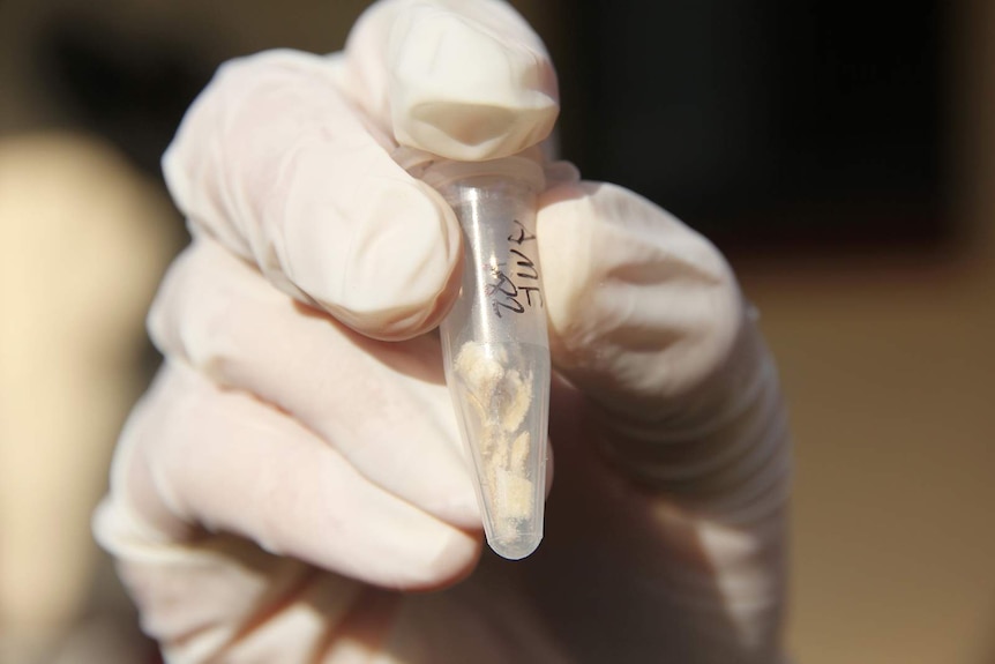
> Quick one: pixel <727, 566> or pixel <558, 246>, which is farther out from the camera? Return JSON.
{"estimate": "pixel <727, 566>"}
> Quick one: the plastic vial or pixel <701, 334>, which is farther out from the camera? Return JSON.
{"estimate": "pixel <701, 334>"}
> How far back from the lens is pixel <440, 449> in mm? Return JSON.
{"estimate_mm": 155}
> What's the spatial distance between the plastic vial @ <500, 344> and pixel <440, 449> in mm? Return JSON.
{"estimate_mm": 16}
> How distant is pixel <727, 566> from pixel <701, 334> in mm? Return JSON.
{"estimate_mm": 47}
